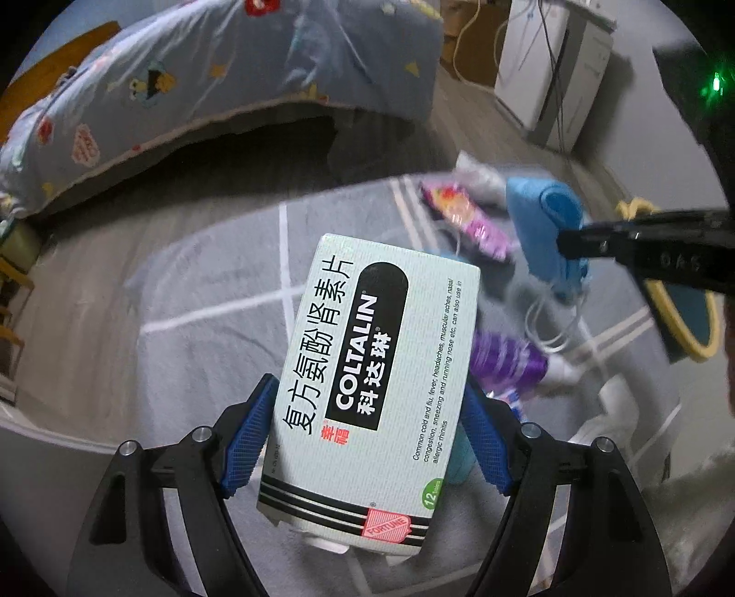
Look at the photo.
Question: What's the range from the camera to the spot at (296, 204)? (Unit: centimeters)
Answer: Relative to the camera, the spot at (296, 204) sits at a depth of 26.5 cm.

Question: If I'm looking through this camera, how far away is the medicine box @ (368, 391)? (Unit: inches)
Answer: Seen from the camera, the medicine box @ (368, 391) lies at a depth of 3.9 in.

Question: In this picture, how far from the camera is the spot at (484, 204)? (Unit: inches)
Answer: The spot at (484, 204) is at a depth of 10.3 in.

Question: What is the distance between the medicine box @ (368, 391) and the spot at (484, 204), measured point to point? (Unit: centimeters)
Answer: distance from the medicine box @ (368, 391) to the spot at (484, 204) is roughly 24.3 cm

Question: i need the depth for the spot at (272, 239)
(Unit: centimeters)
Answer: From where the picture was taken, the spot at (272, 239) is about 24.6 cm away.

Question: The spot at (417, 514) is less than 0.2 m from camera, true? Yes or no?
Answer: yes

